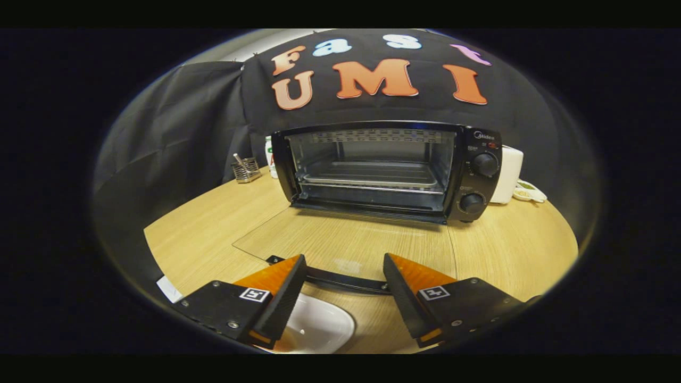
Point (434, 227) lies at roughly 275 millimeters from the camera.
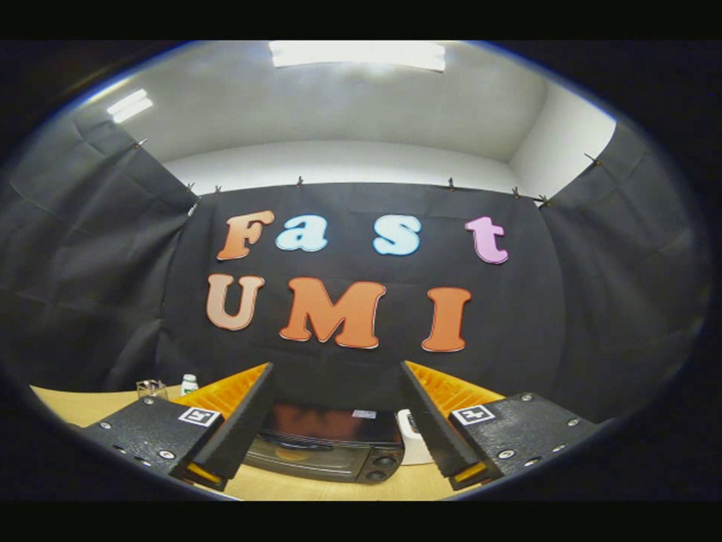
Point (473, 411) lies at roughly 71 millimeters from the camera.
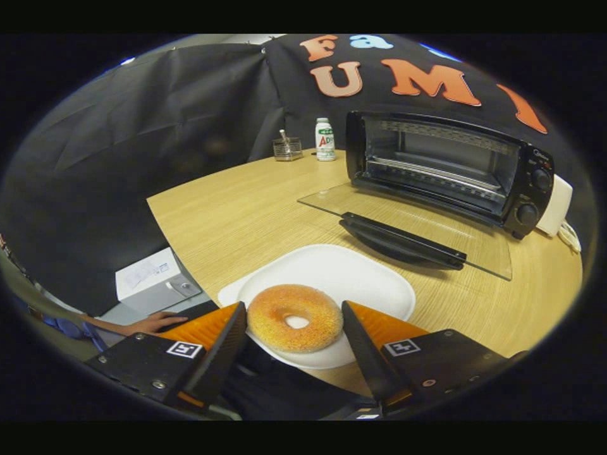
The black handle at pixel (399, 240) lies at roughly 221 millimeters from the camera.
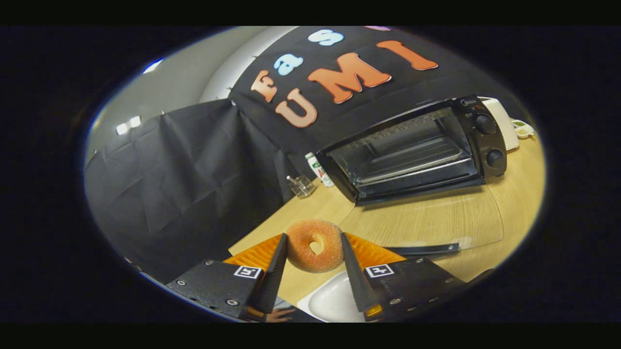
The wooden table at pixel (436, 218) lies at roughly 216 millimeters from the camera.
